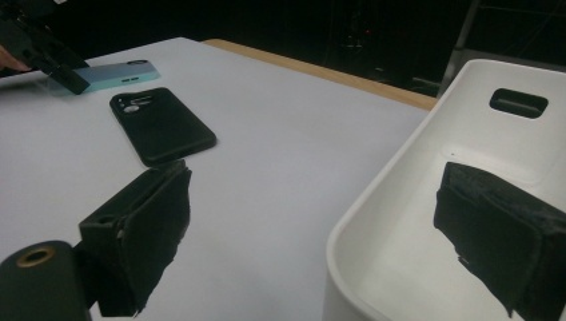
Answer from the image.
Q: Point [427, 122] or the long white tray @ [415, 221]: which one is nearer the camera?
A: point [427, 122]
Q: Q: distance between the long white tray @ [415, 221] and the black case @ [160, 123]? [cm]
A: 27.6 centimetres
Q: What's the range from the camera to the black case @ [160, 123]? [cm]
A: 32.6 centimetres
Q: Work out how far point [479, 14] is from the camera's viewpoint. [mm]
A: 1375 millimetres
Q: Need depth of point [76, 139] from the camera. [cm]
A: 31.5 centimetres
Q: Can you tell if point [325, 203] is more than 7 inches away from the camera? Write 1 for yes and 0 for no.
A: 1
